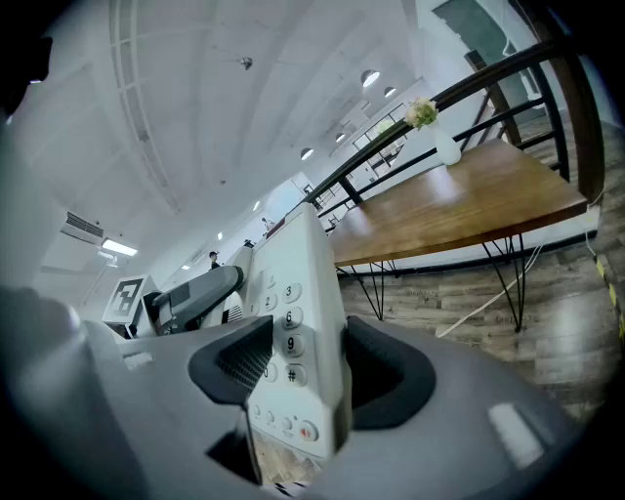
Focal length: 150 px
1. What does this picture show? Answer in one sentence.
A gripper with black ridged fingertips is holding a white telephone with a number keypad, in a bright room with a wooden table.
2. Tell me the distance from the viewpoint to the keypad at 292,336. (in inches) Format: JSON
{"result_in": 3.5}
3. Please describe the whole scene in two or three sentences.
In a wide fisheye view, a grey gripper with black fingertips holds a white phone with number keys. Behind it are a wooden table with thin dark metal legs, a white vase of flowers and a dark railing. The room has a white ceiling with lights and a wood-look floor, and a black-and-white square marker is visible at the left.
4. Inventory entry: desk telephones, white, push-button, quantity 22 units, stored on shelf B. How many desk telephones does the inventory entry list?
22 units
